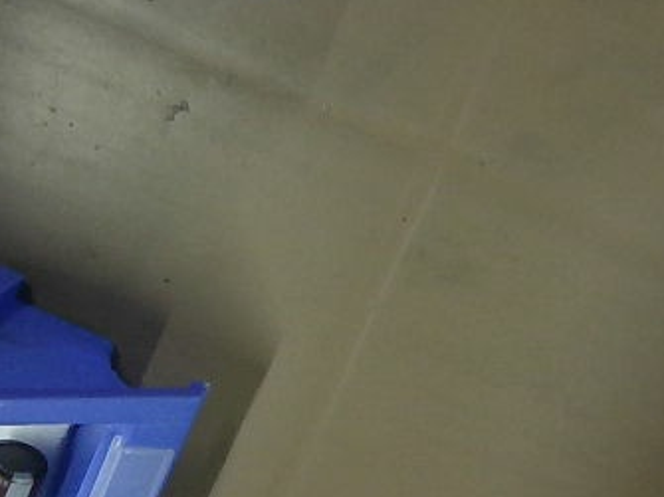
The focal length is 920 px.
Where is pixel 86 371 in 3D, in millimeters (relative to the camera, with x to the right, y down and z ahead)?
(-108, 54, 414)

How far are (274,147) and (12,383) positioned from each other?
0.151 meters

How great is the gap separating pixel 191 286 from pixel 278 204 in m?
0.059

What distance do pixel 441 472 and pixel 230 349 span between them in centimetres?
12.2

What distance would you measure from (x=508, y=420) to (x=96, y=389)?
19.7 centimetres

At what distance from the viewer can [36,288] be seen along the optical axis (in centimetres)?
45.4

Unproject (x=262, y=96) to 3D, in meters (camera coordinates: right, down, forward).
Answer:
(-0.032, -0.070, 0.421)

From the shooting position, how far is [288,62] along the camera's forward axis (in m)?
0.416

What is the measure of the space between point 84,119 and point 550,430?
270mm

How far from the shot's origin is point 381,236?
17.10 inches

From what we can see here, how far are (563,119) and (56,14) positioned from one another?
9.31 inches

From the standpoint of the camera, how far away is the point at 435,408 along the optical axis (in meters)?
0.455

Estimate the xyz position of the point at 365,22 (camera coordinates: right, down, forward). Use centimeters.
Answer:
(1.5, -10.2, 40.8)

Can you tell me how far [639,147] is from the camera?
414 millimetres

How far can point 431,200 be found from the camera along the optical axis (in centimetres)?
42.8

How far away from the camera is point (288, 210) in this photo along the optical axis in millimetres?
434

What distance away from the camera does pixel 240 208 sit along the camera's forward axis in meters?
0.436

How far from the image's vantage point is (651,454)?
0.453 meters
